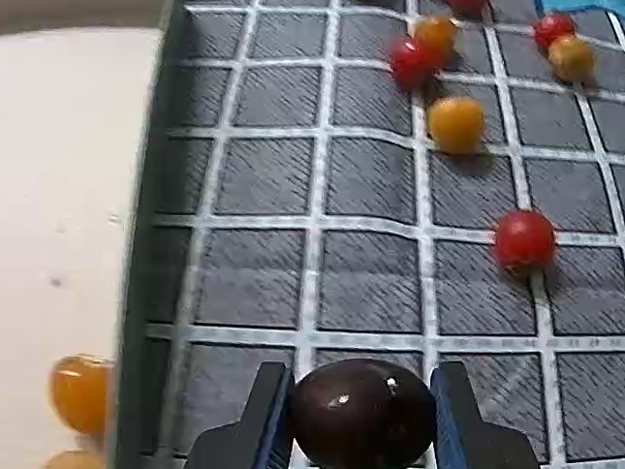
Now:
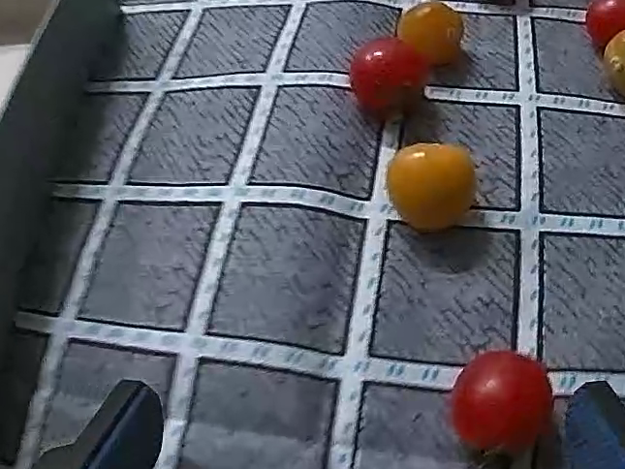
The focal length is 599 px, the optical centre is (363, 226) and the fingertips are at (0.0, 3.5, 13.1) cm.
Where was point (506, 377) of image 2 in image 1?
[527, 224]
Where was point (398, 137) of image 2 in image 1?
[423, 100]
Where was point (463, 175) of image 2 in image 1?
[478, 119]
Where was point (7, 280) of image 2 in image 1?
[150, 194]
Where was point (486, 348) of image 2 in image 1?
[503, 219]
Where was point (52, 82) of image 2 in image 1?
[171, 55]
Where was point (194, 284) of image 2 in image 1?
[307, 186]
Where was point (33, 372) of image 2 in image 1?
[181, 255]
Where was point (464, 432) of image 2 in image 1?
[507, 257]
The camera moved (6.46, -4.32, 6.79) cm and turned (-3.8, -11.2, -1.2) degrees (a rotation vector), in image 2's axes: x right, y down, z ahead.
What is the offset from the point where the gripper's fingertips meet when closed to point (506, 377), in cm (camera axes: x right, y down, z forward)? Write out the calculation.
In image 1: (527, 224)
Lens distortion: small
With the camera's turn undone = (527, 224) rotated by (3.8, 11.2, 1.2) degrees = (663, 187)
Parallax in y = 187 - 377 = -190 px
Pixels from centre = 187 - 226 = -39 px
Depth = (focal length · move down - pixels from centre · move ahead) / parallax = (599 · (-4.32) - (-39) · 6.79) / (-190) = (-2587.68 - (-264.81)) / (-190) = -2322.87 / (-190) = 12.2 cm
Right of the camera ≈ 3.0 cm
Down from the camera ≈ 3.2 cm
From the fingertips = (right, down, depth) - fingertips = (3.0, 3.2, 12.2) - (0.0, 3.5, 13.1) = (3.0, -0.3, -0.9) cm
Is that point where the fingertips would close? maybe
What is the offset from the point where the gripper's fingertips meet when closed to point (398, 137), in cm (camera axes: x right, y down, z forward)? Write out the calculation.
In image 1: (423, 100)
Lens distortion: small
With the camera's turn undone = (423, 100) rotated by (3.8, 11.2, 1.2) degrees = (551, 54)
Parallax in x = 551 - 398 = 153 px
Pixels from centre = 551 - 363 = 188 px
Depth = (focal length · move right - pixels from centre · move ahead) / parallax = (599 · 6.46 - 188 · 6.79) / 153 = (3869.54 - 1276.52) / 153 = 2593.02 / 153 = 16.9 cm
Right of the camera = (x - centre x) · depth / focal length = (398 - 363) · 16.9 / 599 = 1.0 cm
Down from the camera = (y - centre y) · depth / focal length = (137 - 226) · 16.9 / 599 = -2.5 cm
From the fingertips = (right, down, depth) - fingertips = (1.0, -2.5, 16.9) - (0.0, 3.5, 13.1) = (1.0, -6.0, 3.8) cm
Is that point where the fingertips would close? no
